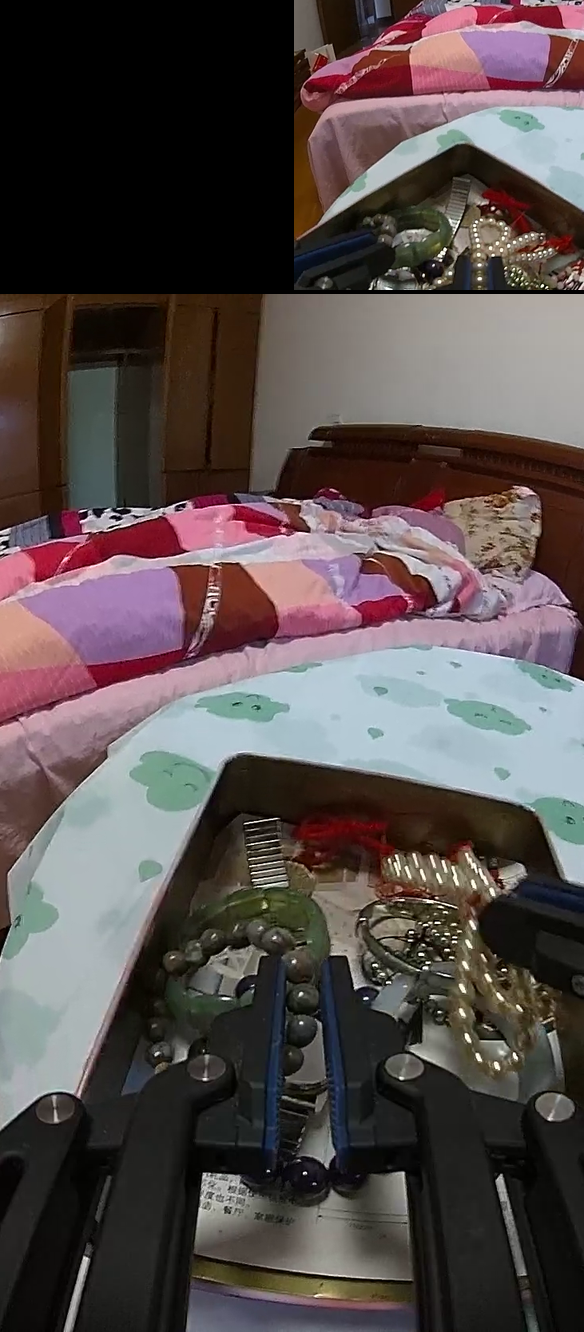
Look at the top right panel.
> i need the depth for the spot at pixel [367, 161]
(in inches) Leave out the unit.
32.7
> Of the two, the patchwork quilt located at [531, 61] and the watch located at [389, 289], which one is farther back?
patchwork quilt
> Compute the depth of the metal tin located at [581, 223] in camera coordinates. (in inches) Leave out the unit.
6.6
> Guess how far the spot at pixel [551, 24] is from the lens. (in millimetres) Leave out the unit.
925
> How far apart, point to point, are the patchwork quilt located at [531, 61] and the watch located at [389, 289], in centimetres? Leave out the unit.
72.1
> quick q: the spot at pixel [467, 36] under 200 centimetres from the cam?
yes
